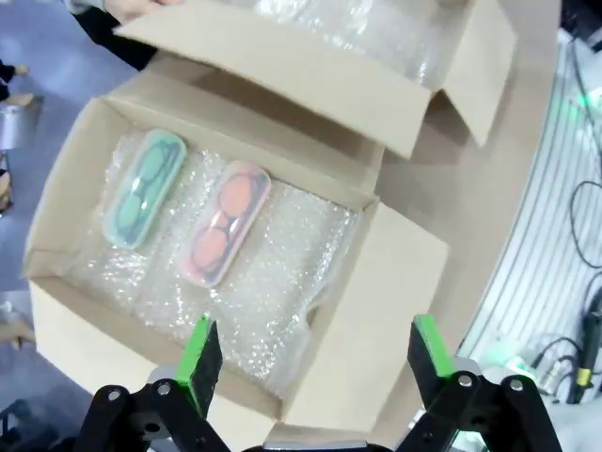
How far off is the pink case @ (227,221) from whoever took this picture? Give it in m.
0.423 meters from the camera.
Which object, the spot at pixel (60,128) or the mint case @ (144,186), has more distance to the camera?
The spot at pixel (60,128) is the more distant one.
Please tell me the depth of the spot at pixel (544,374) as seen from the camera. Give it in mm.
Close to 540 millimeters.
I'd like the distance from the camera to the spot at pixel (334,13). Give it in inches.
Roughly 17.3 inches from the viewpoint.
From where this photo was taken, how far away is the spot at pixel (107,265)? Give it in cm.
Somewhere near 41.6 centimeters.
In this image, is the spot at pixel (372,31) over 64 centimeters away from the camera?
No
